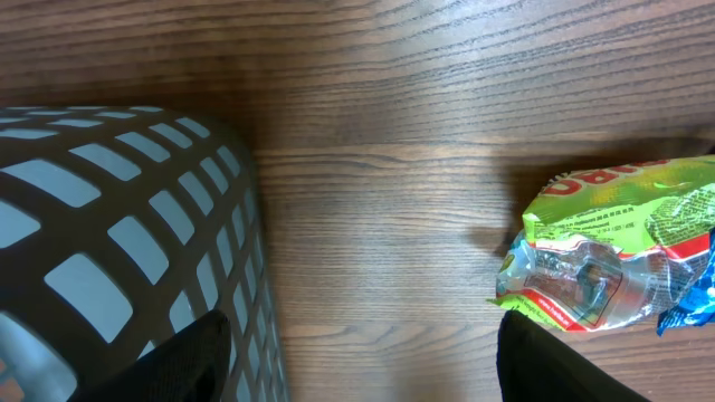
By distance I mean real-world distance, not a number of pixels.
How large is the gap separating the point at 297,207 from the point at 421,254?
100mm

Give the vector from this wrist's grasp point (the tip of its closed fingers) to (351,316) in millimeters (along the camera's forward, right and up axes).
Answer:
(216, -5, -64)

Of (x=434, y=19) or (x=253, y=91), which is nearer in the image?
(x=434, y=19)

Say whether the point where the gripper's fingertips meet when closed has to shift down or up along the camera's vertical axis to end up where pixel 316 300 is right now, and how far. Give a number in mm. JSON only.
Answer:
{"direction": "down", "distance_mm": 50}

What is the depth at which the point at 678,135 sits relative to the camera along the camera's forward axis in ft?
0.735

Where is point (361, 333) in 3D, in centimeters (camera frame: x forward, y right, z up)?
(32.0, 0.2, -11.5)

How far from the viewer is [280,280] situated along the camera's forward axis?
299 millimetres

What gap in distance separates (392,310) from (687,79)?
25.0 centimetres

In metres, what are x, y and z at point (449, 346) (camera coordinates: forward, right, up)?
(0.319, 0.080, -0.127)

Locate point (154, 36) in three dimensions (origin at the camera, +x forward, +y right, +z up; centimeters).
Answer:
(22.1, -12.6, 10.2)

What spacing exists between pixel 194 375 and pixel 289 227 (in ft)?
0.660

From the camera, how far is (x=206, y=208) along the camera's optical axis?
6.64 inches

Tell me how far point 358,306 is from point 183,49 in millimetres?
228

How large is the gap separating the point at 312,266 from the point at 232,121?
125 mm

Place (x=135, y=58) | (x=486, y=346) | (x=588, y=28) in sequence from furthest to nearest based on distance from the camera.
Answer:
(x=486, y=346)
(x=135, y=58)
(x=588, y=28)

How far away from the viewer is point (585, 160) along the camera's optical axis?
0.235 meters

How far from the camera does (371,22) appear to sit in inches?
8.22

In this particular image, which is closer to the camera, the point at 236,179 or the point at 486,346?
the point at 236,179

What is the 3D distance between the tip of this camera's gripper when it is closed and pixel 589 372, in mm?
52

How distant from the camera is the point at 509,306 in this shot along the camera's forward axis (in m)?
0.238

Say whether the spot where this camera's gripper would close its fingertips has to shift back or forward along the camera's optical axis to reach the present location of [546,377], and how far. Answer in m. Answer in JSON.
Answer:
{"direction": "back", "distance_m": 0.028}

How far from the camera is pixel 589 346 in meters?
0.308

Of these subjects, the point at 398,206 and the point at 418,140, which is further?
the point at 398,206

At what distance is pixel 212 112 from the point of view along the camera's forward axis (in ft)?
0.786

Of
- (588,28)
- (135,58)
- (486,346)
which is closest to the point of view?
(588,28)

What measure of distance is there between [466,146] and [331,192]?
0.097m

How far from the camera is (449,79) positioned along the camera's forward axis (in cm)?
22.0
